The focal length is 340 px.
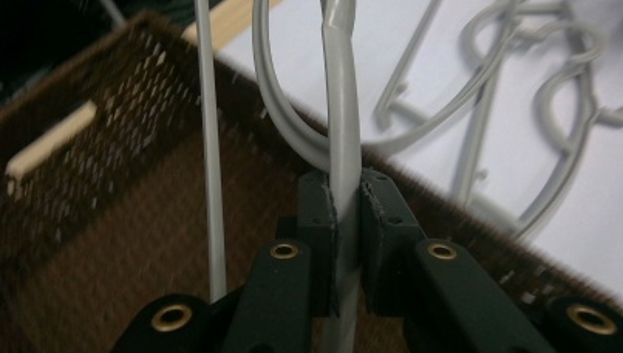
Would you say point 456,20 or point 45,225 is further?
point 456,20

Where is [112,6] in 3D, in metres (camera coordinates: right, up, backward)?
(-0.856, 0.727, -1.432)

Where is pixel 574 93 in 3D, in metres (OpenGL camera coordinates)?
(0.281, 0.089, -0.355)

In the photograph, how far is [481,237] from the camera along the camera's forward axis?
7.21 inches

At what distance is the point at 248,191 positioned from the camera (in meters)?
0.324

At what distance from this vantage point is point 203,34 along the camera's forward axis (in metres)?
0.175

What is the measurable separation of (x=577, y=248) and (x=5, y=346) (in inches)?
18.40

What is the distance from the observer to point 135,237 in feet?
1.031

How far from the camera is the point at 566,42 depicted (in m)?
0.389

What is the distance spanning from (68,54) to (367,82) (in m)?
1.503

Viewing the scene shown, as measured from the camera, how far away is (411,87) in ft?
1.246

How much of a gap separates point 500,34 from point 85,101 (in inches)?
17.74

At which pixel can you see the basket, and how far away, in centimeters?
(101,223), 32.3 centimeters

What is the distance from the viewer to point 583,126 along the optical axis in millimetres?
330

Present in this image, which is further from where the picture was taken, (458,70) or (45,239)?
(458,70)

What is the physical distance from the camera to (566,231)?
289 millimetres

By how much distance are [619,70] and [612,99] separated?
4.4 centimetres

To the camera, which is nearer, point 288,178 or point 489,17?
point 288,178
